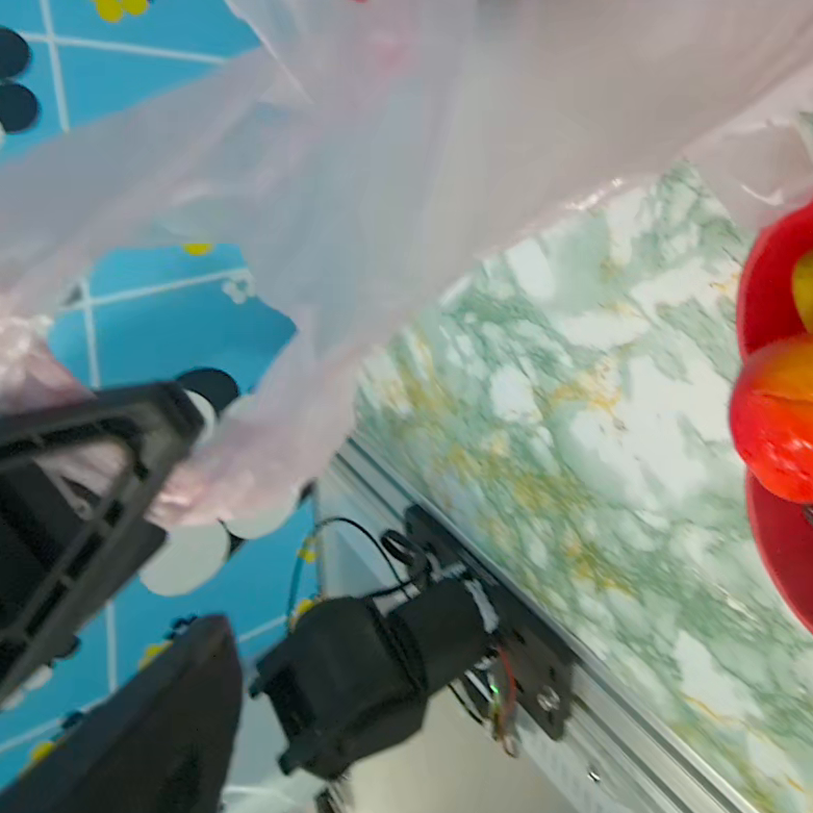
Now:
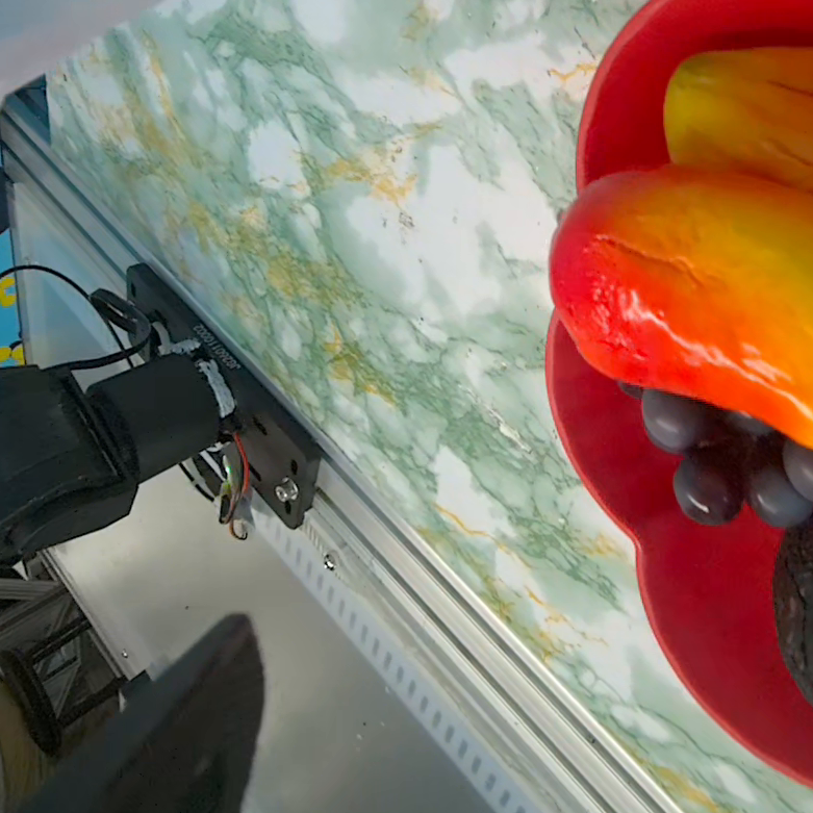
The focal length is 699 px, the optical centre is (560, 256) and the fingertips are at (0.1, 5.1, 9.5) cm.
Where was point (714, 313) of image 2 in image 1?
out of view
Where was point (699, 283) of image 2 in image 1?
out of view
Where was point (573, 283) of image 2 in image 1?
[745, 430]
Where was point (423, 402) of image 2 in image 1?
[656, 588]
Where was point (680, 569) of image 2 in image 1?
out of view
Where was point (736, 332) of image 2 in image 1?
out of view
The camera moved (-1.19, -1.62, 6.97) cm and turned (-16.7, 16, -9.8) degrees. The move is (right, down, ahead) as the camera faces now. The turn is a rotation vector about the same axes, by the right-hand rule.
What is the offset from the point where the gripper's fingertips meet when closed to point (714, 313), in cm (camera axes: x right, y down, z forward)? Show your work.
Same point in image 1: out of view, so can't triangulate
Depth ≈ 12.3 cm
Right of the camera = (x - centre x) · depth / focal length = (714 - 560) · 12.3 / 699 = 2.7 cm
Down from the camera = (y - centre y) · depth / focal length = (313 - 256) · 12.3 / 699 = 1.0 cm
Offset = (right, down, depth) - fingertips = (2.7, 1.0, 12.3) - (0.1, 5.1, 9.5) = (2.6, -4.1, 2.8) cm
Between the fingers? no
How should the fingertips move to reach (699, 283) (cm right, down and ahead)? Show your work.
Same point in image 1: out of view, so can't triangulate
Depth ≈ 12.5 cm
Right of the camera = (x - centre x) · depth / focal length = (699 - 560) · 12.5 / 699 = 2.5 cm
Down from the camera = (y - centre y) · depth / focal length = (283 - 256) · 12.5 / 699 = 0.5 cm
Offset = (right, down, depth) - fingertips = (2.5, 0.5, 12.5) - (0.1, 5.1, 9.5) = (2.4, -4.6, 3.0) cm
Between the fingers? no
